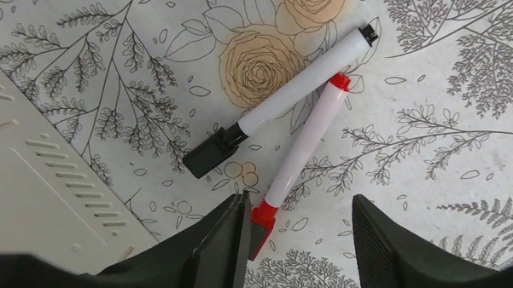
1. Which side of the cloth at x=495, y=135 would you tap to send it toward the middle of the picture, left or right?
right
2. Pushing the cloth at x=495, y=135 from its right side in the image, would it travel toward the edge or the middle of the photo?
the middle
